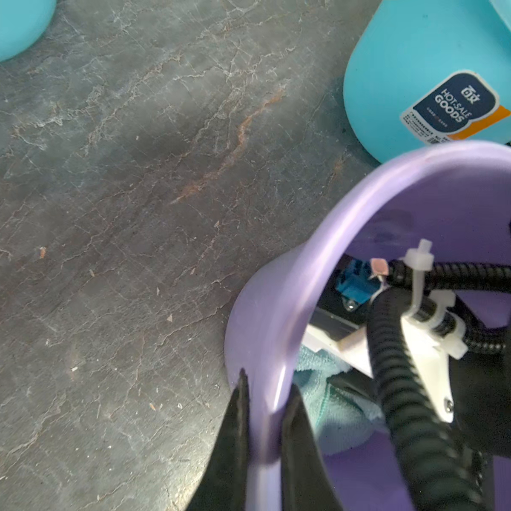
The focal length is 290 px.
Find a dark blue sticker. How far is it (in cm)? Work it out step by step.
Pixel: (461, 101)
Edges: (440, 85), (469, 121)
Size in pixels = sqrt((469 - 440)^2 + (121 - 85)^2) = 46 px
Real size: about 3.7 cm
Distance = focal length * real size / size in pixels = 290 * 3.7 / 46 = 23.3 cm
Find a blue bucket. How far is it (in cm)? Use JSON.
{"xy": [458, 70], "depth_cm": 20.5}
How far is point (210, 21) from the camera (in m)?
0.310
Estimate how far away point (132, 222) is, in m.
0.252
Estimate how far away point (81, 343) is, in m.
0.225
